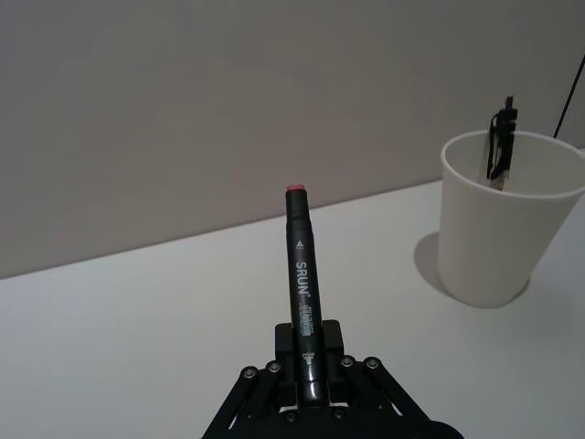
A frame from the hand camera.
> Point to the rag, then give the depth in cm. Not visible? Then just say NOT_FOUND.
NOT_FOUND
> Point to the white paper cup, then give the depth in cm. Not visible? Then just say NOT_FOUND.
(498, 229), 22 cm
